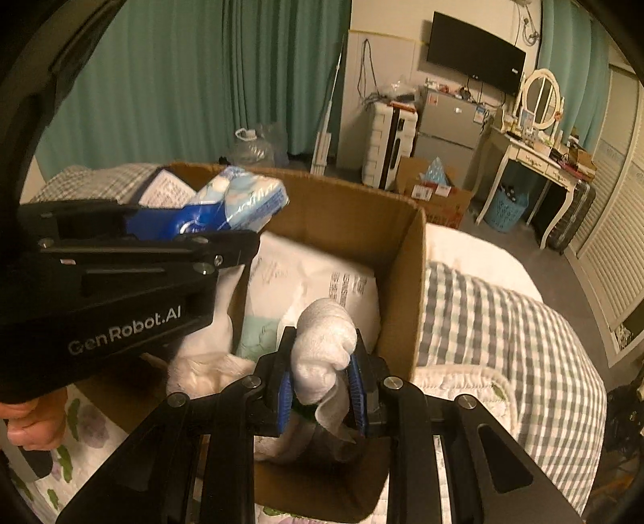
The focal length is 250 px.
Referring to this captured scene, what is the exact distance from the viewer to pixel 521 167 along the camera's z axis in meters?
1.352

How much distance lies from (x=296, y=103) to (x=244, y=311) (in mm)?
1977

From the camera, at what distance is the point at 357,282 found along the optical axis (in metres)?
0.178

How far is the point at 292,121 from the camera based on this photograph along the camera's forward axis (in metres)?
1.739

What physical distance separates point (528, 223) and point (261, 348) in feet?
8.186

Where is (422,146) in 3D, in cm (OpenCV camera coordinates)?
(62.1, -76.8, 131.0)

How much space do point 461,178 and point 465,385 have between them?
1.650 metres

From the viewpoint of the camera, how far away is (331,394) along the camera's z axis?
0.323ft

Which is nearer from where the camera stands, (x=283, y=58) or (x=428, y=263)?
(x=428, y=263)

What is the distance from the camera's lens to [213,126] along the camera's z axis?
1541 mm

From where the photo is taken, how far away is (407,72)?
4.090 feet

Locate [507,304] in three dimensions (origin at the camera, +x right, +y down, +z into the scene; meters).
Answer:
(0.208, 0.038, 0.219)

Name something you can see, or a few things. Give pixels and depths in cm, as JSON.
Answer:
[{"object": "rolled white cloth", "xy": [324, 343], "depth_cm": 9.1}, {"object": "pale green pack", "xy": [258, 335], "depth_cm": 14.9}]

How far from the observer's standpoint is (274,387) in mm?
76

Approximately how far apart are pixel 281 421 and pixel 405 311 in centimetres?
9.0

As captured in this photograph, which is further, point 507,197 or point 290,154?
point 290,154

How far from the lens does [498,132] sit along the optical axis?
1.191 metres

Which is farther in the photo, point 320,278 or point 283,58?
point 283,58
